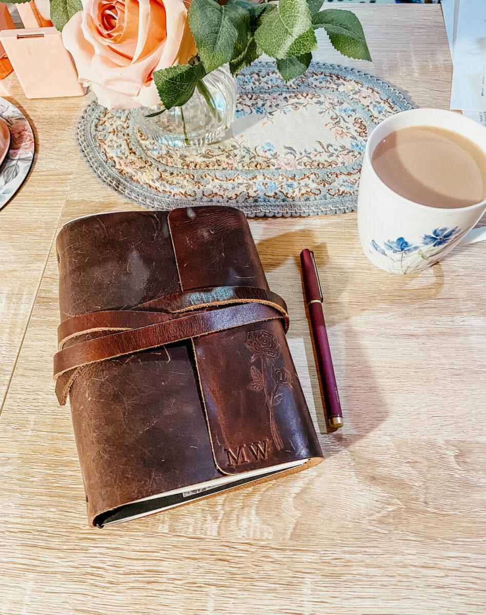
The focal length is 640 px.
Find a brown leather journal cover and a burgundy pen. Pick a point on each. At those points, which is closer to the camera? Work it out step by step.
Brown leather journal cover: pixel (175, 361), depth ≈ 42.5 cm
Burgundy pen: pixel (321, 338), depth ≈ 48.3 cm
Depths: 42.5 < 48.3
Closer to the camera: brown leather journal cover
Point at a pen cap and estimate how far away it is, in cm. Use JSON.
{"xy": [310, 277], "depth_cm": 50.3}
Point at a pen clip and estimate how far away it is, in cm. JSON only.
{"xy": [317, 274], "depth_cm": 50.5}
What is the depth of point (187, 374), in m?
0.423
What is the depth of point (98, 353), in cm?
42.1
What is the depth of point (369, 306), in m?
0.510
